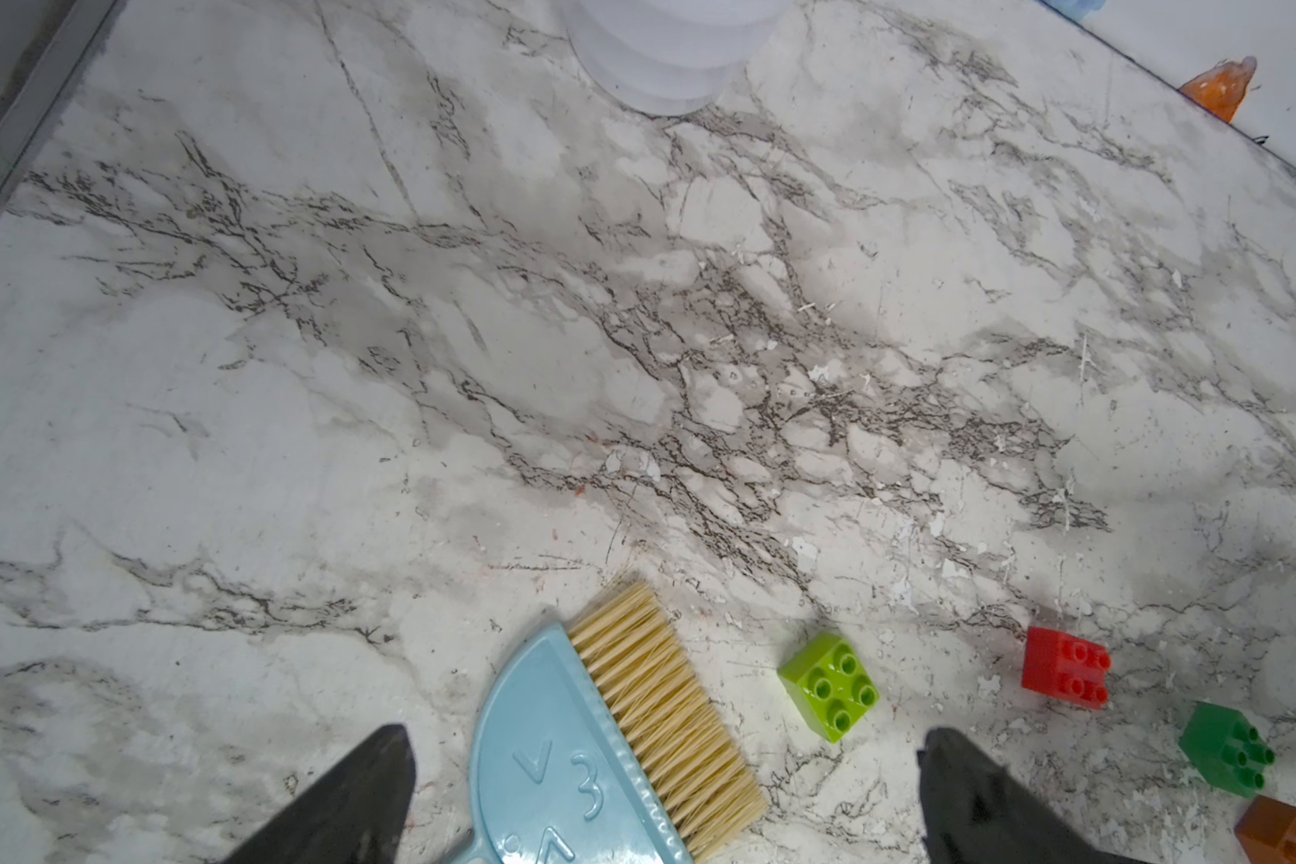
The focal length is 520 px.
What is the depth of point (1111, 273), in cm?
34.4
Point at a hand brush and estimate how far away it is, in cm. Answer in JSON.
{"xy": [611, 777], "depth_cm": 22.0}
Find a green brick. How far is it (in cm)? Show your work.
Location: (823, 677)
Edge pixels: (798, 707), (862, 666)
Size in the image = sqrt((862 - 798)^2 + (707 - 666)^2) = 76 px
True size ≈ 3.4 cm
Distance = focal length * true size / size in the image = 520 * 3.4 / 76 = 23.3 cm
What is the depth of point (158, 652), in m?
0.194
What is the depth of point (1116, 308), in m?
0.341
